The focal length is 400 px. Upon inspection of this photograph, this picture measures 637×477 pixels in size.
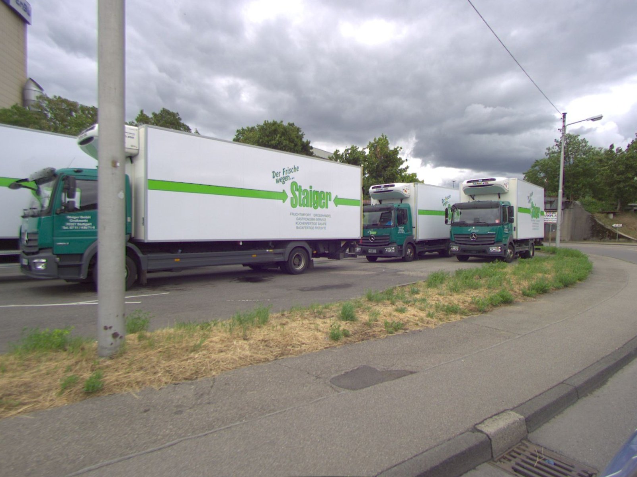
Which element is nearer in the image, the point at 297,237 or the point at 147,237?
the point at 147,237

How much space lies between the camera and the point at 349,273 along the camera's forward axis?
41.3ft

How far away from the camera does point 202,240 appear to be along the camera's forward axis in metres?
10.1

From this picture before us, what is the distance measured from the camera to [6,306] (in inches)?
283

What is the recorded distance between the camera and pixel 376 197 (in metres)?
19.0

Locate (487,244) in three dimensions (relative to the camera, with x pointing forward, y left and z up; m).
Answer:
(15.97, -6.92, -0.23)

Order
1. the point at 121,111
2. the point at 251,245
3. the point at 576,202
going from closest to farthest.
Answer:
the point at 121,111, the point at 251,245, the point at 576,202

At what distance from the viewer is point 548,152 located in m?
65.3

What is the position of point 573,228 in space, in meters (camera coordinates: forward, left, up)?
(54.00, -35.57, 1.37)

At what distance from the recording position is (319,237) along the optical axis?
514 inches

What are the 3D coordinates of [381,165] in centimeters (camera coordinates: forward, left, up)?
(4581, -734, 816)

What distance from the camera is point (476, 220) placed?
53.5 feet

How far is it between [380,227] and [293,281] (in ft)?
24.9

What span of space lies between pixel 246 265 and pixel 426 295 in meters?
7.27

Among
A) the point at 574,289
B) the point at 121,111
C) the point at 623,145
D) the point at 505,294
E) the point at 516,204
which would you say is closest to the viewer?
the point at 121,111

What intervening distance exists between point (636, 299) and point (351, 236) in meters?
8.39

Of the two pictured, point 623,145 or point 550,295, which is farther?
point 623,145

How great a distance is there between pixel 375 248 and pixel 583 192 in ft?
200

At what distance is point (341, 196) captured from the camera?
13.8 m

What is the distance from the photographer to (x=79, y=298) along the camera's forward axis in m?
8.04

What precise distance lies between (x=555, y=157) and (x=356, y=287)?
2504 inches

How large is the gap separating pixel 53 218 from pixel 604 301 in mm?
10891

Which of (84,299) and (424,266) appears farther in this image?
(424,266)
